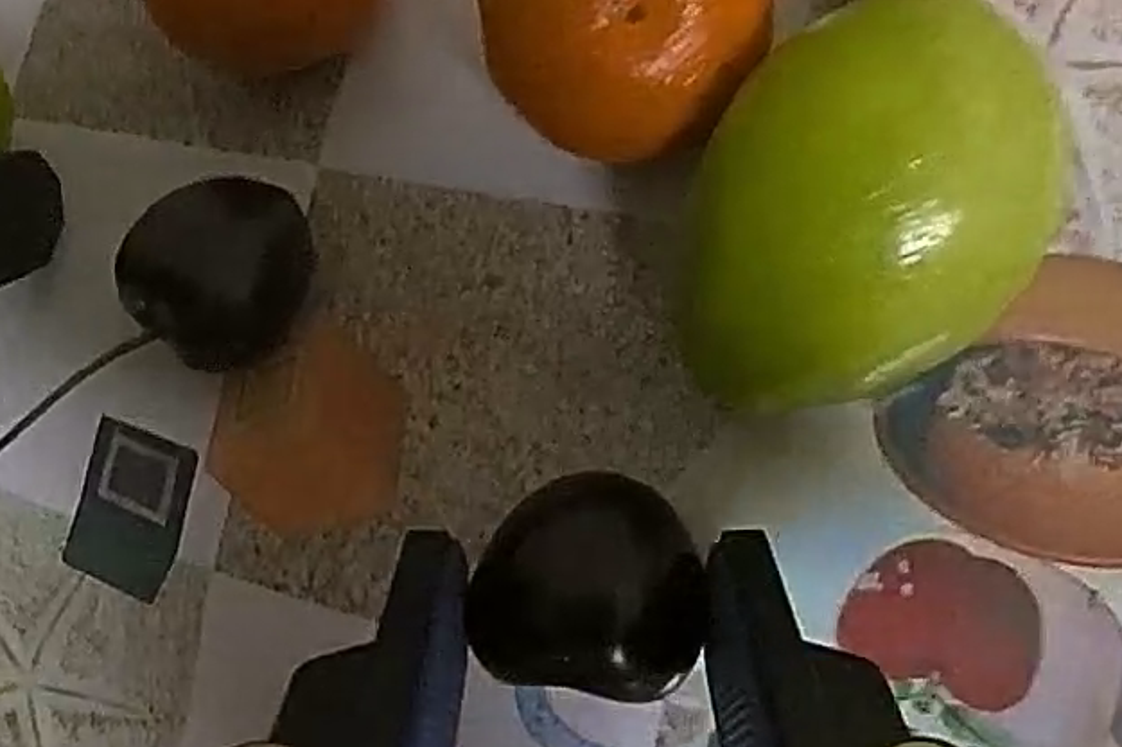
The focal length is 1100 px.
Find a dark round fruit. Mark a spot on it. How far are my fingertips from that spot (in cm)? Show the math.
Where the fingertips would meet: at (582, 587), depth ≈ 12.9 cm
Dark round fruit: at (593, 584), depth ≈ 11.4 cm
Forward = object depth − fingertip depth = 11.4 − 12.9 = -1.5 cm
Right of the fingertips ≈ 0.1 cm
Down from the fingertips ≈ -0.5 cm
Straight-line distance = √(forward² + right² + down²) = √((-1.5)² + 0.1² + (-0.5)²) = 1.6 cm
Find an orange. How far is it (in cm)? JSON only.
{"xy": [623, 0], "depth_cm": 12.5}
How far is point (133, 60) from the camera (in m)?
0.17
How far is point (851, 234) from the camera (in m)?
0.11
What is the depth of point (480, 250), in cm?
15.3
